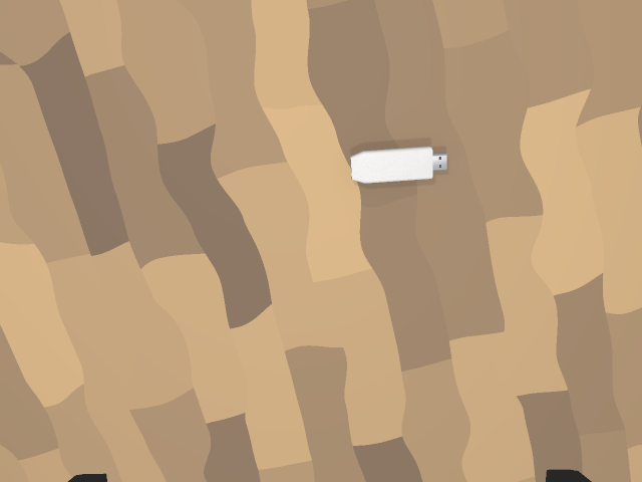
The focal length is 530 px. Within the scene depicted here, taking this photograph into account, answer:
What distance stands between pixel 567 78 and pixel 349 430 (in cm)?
20.8

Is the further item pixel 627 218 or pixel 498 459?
pixel 498 459

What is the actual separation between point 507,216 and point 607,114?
2.51 inches

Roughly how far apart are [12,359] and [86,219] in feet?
0.30

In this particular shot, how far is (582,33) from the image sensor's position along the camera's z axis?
0.776ft

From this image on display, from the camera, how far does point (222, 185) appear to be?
0.841ft

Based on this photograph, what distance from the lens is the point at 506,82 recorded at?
0.795 feet

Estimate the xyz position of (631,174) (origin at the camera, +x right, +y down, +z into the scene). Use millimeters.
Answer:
(148, -32, 253)

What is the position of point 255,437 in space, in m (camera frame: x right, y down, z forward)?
(-0.036, 0.108, 0.294)

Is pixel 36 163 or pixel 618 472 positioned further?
pixel 618 472

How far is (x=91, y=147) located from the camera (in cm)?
25.2

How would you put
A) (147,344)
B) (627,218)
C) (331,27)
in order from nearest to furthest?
(331,27) → (627,218) → (147,344)

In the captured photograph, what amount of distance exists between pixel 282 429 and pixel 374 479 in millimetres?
61

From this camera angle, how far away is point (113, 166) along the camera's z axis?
0.834 ft

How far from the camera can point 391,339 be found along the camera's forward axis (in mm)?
278

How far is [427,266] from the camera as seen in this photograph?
26.7 cm

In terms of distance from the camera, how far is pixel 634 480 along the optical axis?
0.984 feet
